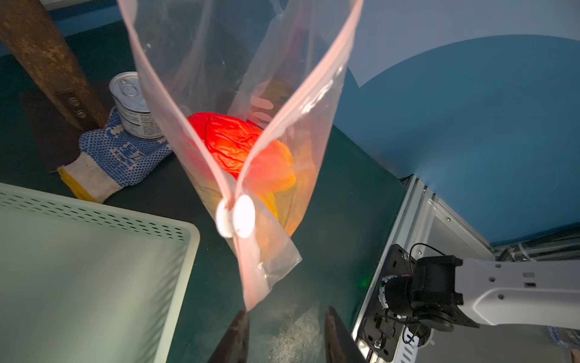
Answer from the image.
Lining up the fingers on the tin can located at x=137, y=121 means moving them 21.6 cm left and 4.6 cm up.
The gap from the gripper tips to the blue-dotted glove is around 35.3 cm.
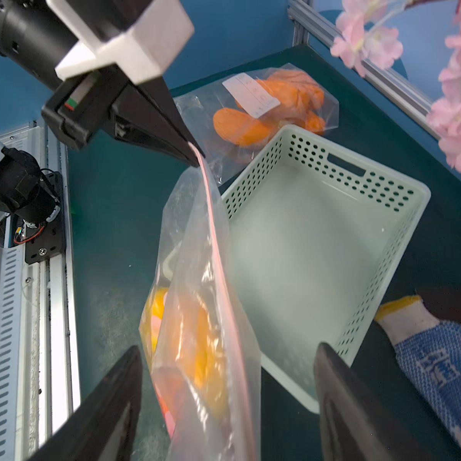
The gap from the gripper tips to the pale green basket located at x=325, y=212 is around 43.3 cm.
